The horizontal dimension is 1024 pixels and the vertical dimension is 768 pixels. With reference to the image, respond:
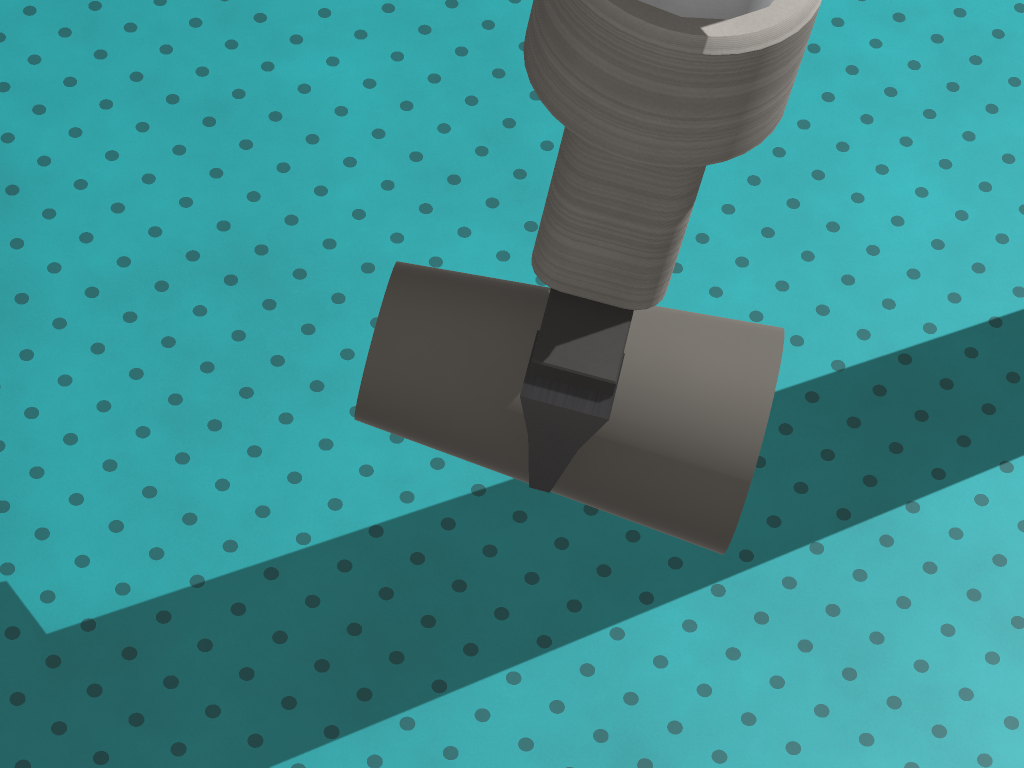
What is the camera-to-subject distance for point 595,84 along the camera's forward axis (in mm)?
700

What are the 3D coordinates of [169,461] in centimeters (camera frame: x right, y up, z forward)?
(-13.7, -3.1, 117.9)

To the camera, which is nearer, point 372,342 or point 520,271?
point 372,342

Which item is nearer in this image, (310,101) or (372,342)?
(372,342)

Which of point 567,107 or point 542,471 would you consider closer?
point 567,107

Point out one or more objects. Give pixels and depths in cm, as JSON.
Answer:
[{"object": "cup", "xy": [654, 430], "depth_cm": 80.5}]

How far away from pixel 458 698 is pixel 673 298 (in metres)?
0.215

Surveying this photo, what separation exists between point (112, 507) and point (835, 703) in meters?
0.294

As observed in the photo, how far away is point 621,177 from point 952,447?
0.511 m

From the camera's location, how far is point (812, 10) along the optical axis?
27.45 inches

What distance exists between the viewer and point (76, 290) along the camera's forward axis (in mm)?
1224

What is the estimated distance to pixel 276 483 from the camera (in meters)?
1.176

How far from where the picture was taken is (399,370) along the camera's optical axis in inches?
31.98

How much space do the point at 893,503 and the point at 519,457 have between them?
15.92 inches

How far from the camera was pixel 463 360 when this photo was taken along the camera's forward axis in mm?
810

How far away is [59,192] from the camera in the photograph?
125.3 centimetres

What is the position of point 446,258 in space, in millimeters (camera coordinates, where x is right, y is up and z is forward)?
(-28, 53, 1247)

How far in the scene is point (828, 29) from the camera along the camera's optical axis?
52.66 inches
